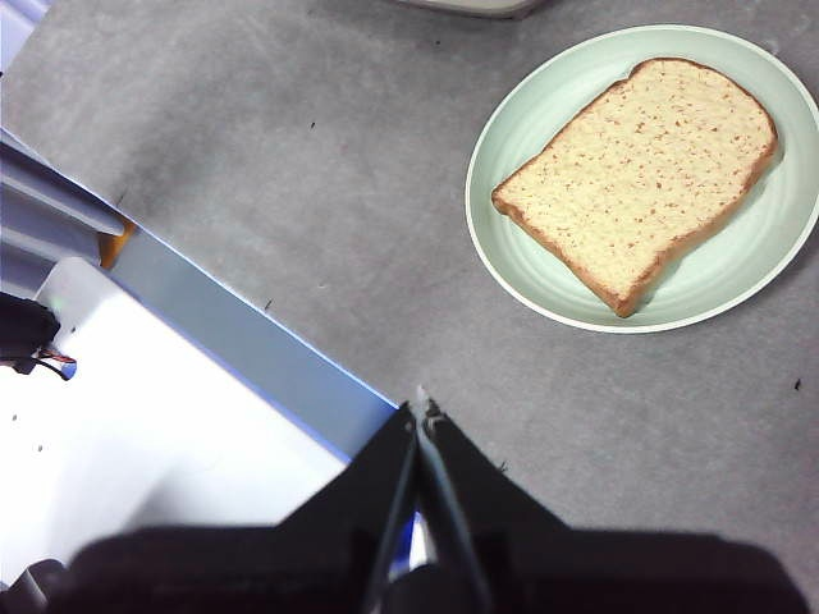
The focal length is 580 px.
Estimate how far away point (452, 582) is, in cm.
8.6
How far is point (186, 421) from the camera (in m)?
0.442
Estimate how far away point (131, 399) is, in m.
0.467
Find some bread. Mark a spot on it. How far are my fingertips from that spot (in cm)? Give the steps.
Where the fingertips would meet: pixel (419, 416), depth ~ 13.4 cm
Bread: pixel (653, 166), depth ~ 33.9 cm
Ahead = object depth - fingertip depth = 33.9 - 13.4 = 20.5 cm
Right of the fingertips ~ 13.7 cm
Down from the fingertips ~ -10.7 cm
Distance = sqrt(ahead**2 + right**2 + down**2) = sqrt(20.5**2 + 13.7**2 + (-10.7)**2) = 26.9 cm
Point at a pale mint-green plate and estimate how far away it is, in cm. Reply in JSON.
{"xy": [735, 262], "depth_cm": 31.9}
